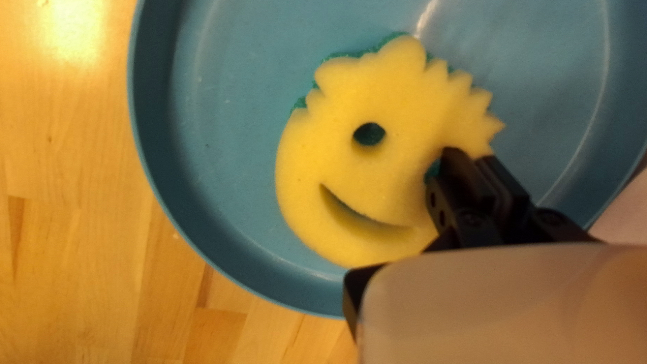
Please tell me the depth of point (x=336, y=111) as seen from the camera. I need it in inches. Answer: 5.7 inches
what depth is point (x=408, y=20) at
I need it in inches. Answer: 6.4 inches
Let me check the distance from point (x=342, y=174) to point (x=321, y=324). I need it in inches. Answer: 5.9 inches
Next: point (x=532, y=53) or point (x=321, y=324), which is closer to the camera? Answer: point (x=532, y=53)
Looking at this photo, what's the depth of point (x=342, y=174)? I need it in inches. Answer: 6.1 inches
Could you estimate how far point (x=261, y=162) is from the camera? I need it in inches. Answer: 7.5 inches
Depth of point (x=152, y=320) from the viewer? I need it in inches. Answer: 9.4 inches
